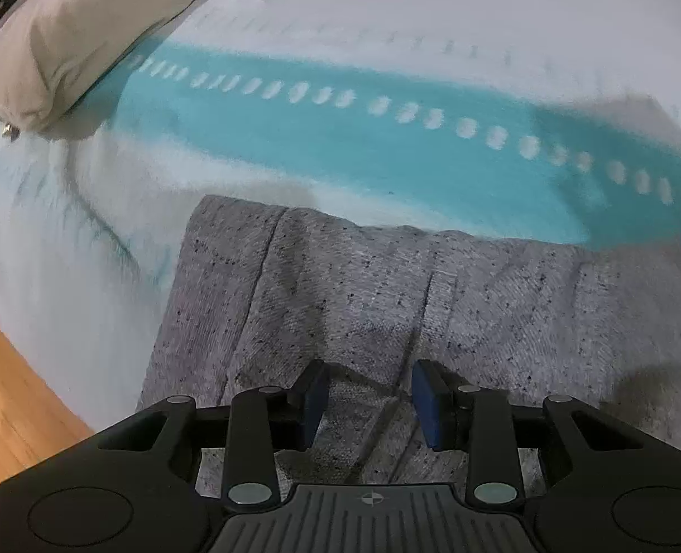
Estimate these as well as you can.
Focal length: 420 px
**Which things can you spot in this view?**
grey cloth, patterned sheet, beige cushion, black gripper

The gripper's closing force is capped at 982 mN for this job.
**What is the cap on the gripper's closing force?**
982 mN

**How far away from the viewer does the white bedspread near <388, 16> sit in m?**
about 0.309 meters

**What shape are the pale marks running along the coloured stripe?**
small ovals

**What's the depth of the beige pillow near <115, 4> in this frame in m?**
about 0.307 meters

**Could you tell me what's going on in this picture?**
A black gripper is positioned over a piece of grey fabric lying on a white and turquoise sheet, with a beige cushion in the corner.

